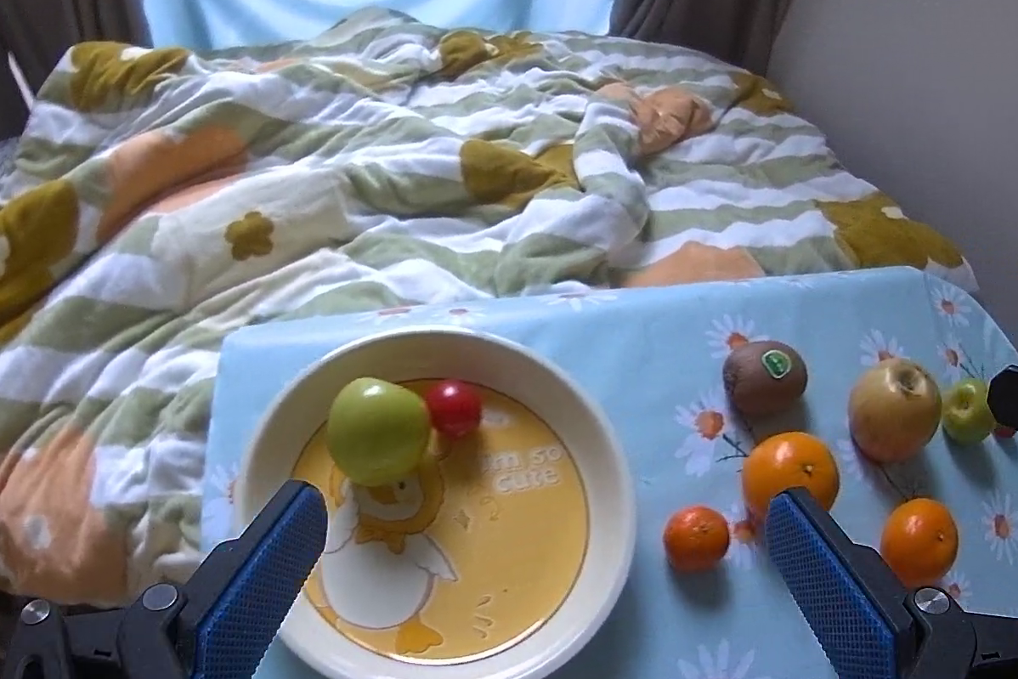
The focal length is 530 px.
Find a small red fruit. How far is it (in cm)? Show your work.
Location: (453, 409)
Opposite edges: (444, 379), (467, 434)
Span in the image = √((467 - 444)² + (434 - 379)²) = 60 px
Real span ≈ 3.1 cm
Depth = focal length · real span / span in the image = 530 · 3.1 / 60 = 27.4 cm
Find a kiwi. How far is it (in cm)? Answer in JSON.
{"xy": [766, 379], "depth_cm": 30.6}
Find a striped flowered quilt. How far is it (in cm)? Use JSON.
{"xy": [315, 192], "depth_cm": 61.7}
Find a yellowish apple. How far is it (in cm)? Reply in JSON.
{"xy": [895, 410], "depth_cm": 28.4}
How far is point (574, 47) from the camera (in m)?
1.067
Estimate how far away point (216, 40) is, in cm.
105.2
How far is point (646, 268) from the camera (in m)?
0.647
